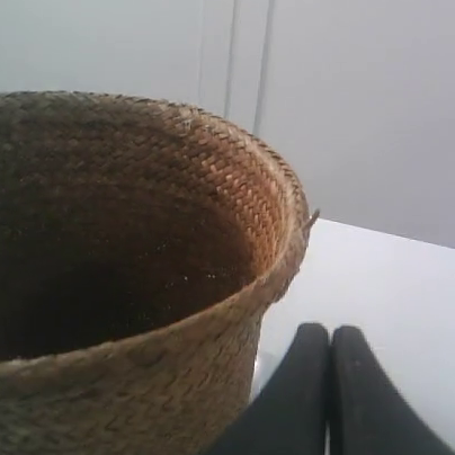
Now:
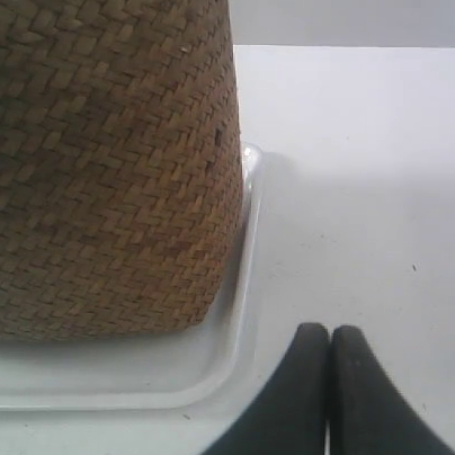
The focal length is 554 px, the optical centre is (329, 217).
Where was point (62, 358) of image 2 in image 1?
out of view
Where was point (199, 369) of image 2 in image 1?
out of view
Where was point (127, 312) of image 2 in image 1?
out of view
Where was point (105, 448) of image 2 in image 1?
out of view
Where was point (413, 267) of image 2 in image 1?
out of view
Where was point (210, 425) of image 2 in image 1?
out of view
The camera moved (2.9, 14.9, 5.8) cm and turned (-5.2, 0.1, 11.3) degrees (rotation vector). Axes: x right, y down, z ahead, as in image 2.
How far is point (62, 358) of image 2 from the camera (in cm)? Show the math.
Match in image 1: out of view, so can't triangulate
Depth by eye ~ 32.2 cm
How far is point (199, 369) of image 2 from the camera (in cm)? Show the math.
Match in image 1: out of view, so can't triangulate
Depth by eye ~ 31.5 cm
